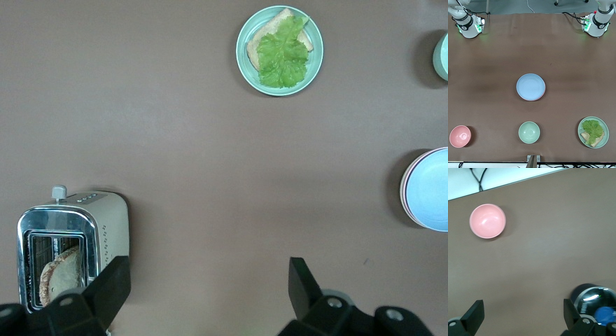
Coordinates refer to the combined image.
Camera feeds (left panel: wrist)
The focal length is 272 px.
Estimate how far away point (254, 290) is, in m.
0.70
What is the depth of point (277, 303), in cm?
70.4
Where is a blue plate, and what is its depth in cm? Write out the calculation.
Location: (432, 189)
Edge pixels: (426, 156), (426, 227)
Apparent span = 227 - 156 = 71 px
Physical span ≈ 16.9 cm
Distance from the camera = focal length × physical span / apparent span = 272 × 16.9 / 71 = 64.7 cm
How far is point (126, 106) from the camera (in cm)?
65.3
